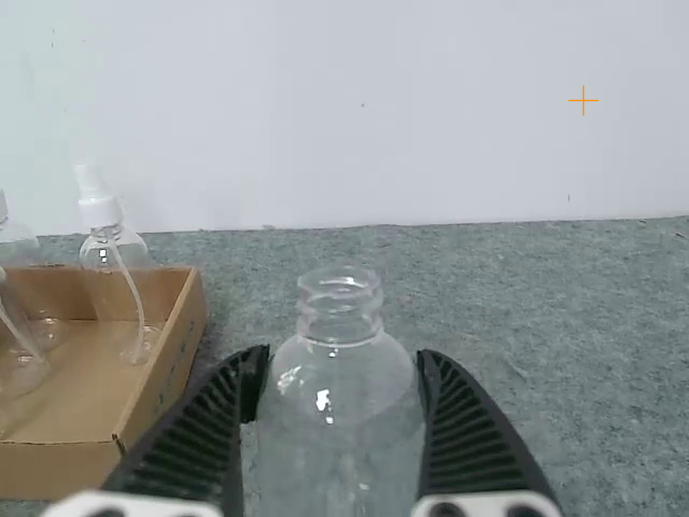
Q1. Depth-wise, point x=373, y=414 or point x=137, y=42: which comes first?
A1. point x=373, y=414

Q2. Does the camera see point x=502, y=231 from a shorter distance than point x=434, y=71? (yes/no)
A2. no

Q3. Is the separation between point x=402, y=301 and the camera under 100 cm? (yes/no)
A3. yes

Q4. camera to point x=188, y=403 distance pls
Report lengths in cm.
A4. 10.1 cm

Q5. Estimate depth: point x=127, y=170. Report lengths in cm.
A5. 46.3 cm

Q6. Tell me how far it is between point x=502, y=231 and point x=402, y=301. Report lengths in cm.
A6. 16.3 cm

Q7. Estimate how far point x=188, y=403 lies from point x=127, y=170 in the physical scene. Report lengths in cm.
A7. 42.1 cm

